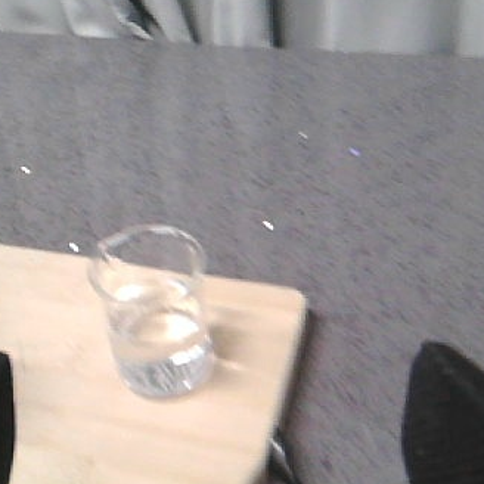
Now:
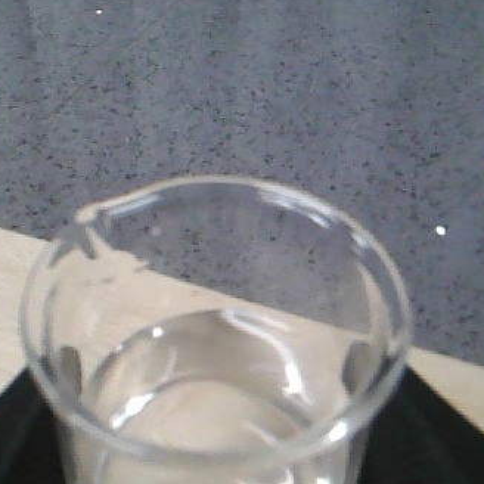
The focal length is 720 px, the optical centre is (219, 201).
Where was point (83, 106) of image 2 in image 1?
[52, 171]
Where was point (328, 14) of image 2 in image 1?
[209, 94]
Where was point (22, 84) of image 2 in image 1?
[9, 160]
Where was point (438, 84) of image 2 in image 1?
[276, 138]
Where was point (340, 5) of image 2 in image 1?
[217, 86]
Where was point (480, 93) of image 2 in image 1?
[300, 142]
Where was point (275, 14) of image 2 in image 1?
[174, 96]
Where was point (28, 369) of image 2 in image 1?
on the gripper
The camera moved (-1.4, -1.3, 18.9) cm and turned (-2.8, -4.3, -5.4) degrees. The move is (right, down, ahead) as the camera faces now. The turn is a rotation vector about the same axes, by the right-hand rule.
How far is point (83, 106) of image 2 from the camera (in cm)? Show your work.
In image 1: (52, 171)
Lens distortion: small
Corrected for the turn = (52, 171) rotated by (2.8, 4.3, 5.4) degrees = (113, 123)
Parallax in x = 113 - 83 = 30 px
Pixels from centre = 113 - 219 = -106 px
Depth = (focal length * move right - pixels from centre * move ahead) / parallax = (720 * (-1.4) - (-106) * 18.9) / 30 = (-1008 - (-2003.4)) / 30 = 995.4 / 30 = 33.2 cm
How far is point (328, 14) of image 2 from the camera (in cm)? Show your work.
In image 1: (209, 94)
Lens distortion: small
Corrected for the turn = (209, 94) rotated by (2.8, 4.3, 5.4) degrees = (275, 60)
Parallax in x = 275 - 328 = -53 px
Pixels from centre = 275 - 219 = 56 px
Depth = (focal length * move right - pixels from centre * move ahead) / parallax = (720 * (-1.4) - 56 * 18.9) / (-53) = (-1008 - 1058.4) / (-53) = -2066.4 / (-53) = 39.0 cm
